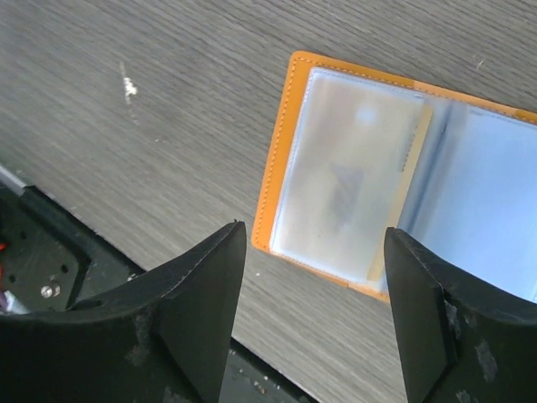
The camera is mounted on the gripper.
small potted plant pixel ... Not in this picture.
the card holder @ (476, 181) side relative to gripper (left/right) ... Right.
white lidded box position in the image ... No white lidded box visible.
